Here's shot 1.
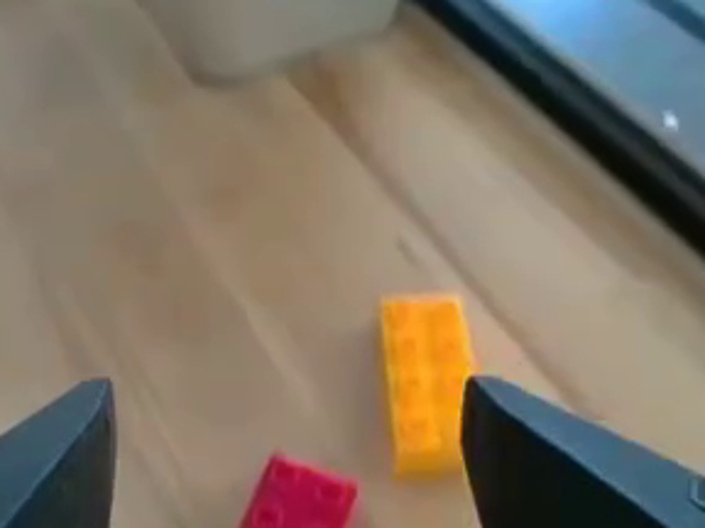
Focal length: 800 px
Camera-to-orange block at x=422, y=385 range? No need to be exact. 287 mm
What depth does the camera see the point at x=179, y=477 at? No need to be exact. 275 mm
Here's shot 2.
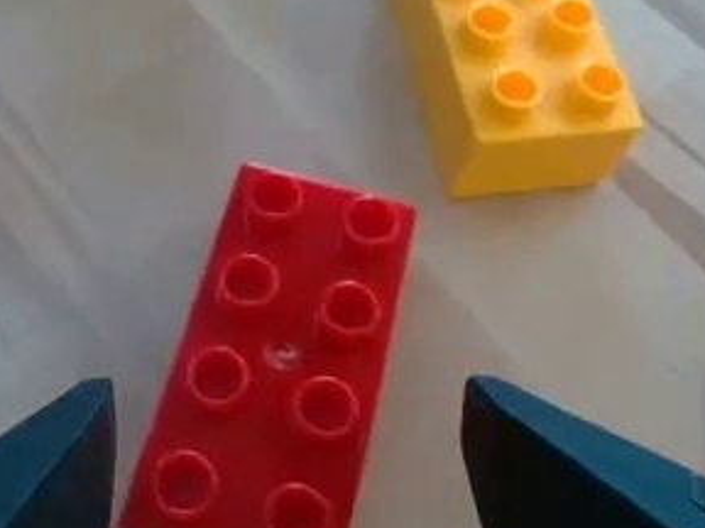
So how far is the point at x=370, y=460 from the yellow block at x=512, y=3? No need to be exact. 93 mm
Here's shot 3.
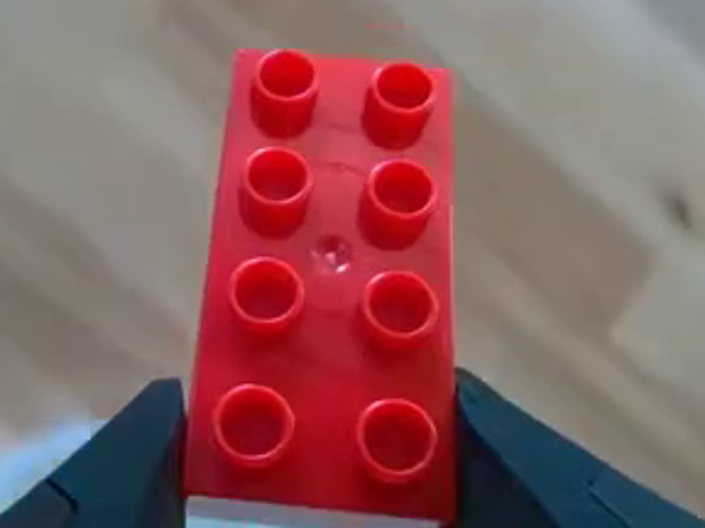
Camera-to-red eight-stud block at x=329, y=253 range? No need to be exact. 99 mm
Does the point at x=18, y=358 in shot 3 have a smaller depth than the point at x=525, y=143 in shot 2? no
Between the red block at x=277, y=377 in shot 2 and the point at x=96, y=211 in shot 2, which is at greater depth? the point at x=96, y=211 in shot 2
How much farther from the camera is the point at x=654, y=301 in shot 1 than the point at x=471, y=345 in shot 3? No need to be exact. 98 mm
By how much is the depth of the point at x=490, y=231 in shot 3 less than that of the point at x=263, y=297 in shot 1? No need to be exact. 74 mm
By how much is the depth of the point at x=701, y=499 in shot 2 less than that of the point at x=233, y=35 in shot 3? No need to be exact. 152 mm
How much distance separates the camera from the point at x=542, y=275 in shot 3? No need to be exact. 257 mm
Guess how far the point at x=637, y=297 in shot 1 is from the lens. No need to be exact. 347 mm
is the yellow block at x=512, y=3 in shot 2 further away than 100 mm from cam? yes
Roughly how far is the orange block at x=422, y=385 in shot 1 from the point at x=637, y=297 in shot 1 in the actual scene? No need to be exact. 113 mm
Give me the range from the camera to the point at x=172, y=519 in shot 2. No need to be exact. 106 mm
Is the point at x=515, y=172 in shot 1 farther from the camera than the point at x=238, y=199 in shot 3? yes
